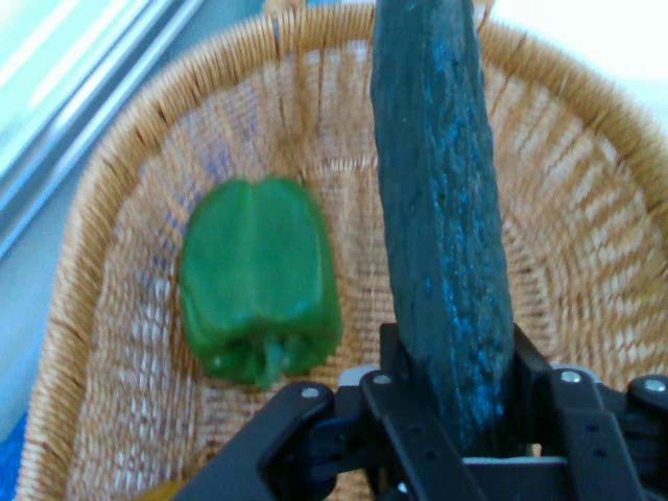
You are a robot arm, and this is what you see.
> The pepper at (x=259, y=280): how long, in mm? A rough figure will do.
90
> Say which is nearer to the lens: the basket at (x=586, y=158) or the cucumber at (x=445, y=209).
cucumber
> 140 millimetres: is the pepper at (x=259, y=280) wider than that?
No
